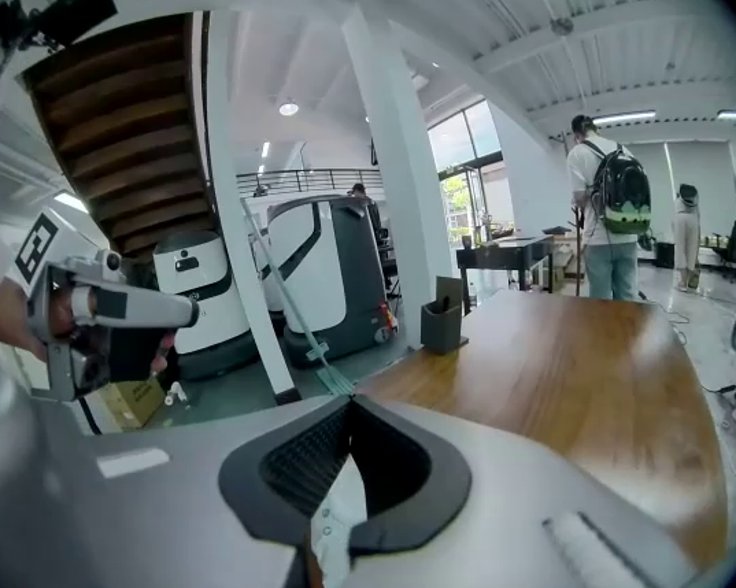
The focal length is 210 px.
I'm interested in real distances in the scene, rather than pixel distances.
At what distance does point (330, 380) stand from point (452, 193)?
6.429m

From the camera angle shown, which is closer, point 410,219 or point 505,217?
point 410,219

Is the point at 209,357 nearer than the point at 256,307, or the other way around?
the point at 256,307

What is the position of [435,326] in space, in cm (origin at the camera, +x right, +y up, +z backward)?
(15.2, -7.4, -45.7)

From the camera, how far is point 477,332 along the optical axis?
51.0cm

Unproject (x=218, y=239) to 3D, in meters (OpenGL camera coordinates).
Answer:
(-1.112, 0.415, -1.299)

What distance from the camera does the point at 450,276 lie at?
1.124m

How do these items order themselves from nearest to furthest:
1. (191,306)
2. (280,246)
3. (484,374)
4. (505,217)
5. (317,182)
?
(191,306) < (484,374) < (280,246) < (505,217) < (317,182)

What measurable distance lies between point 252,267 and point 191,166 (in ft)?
5.250

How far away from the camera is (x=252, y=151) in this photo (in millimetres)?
4835

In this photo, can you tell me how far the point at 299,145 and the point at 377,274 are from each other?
6488 millimetres

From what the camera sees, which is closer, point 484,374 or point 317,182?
point 484,374

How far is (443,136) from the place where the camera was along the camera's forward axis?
541.2 cm

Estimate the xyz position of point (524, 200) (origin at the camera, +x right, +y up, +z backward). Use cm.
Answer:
(367.3, 215.1, -401.4)

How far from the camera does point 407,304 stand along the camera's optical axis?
1239mm

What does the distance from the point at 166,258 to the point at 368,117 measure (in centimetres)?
156.5

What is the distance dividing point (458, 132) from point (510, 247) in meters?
6.196

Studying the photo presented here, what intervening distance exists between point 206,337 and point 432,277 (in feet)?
4.989

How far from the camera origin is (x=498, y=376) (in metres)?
0.340

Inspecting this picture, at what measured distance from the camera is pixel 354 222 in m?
1.253

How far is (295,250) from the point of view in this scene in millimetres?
1139

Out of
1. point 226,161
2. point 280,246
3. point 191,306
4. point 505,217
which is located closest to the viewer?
point 191,306

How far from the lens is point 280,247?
1147mm
